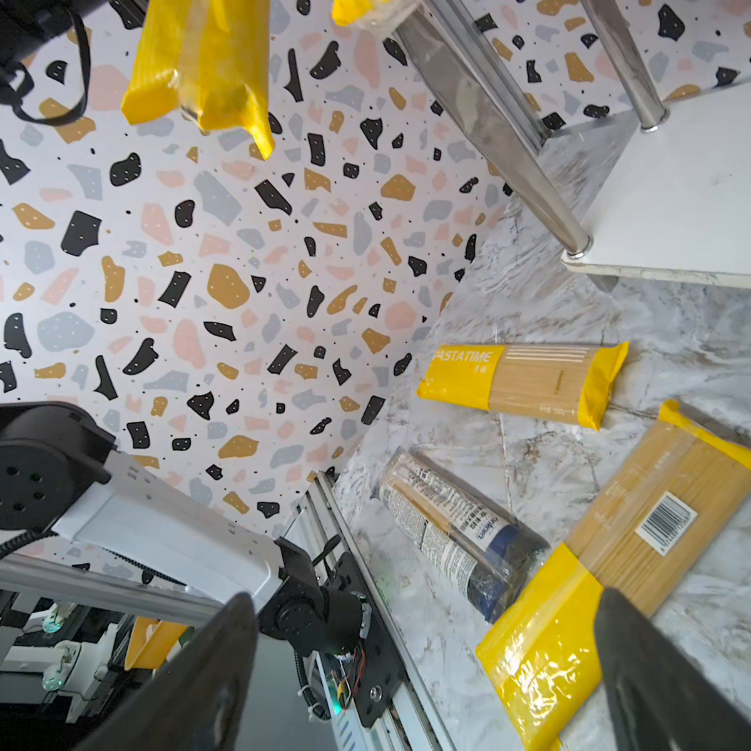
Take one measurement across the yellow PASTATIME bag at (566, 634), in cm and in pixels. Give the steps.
True size ≈ 11.7 cm
Edge pixels: (506, 709), (602, 590)
Apparent size = √((602 − 506)² + (709 − 590)²) = 153 px
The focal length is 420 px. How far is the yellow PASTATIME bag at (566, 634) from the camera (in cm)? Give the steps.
Distance from the camera = focal length × true size ÷ apparent size = 420 × 11.7 ÷ 153 = 32.1 cm
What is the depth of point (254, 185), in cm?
64.0
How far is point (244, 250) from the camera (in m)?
0.656
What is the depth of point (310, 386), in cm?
75.3
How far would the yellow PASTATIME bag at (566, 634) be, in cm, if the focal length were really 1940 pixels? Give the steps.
Distance from the camera = focal length × true size ÷ apparent size = 1940 × 11.7 ÷ 153 = 148.4 cm
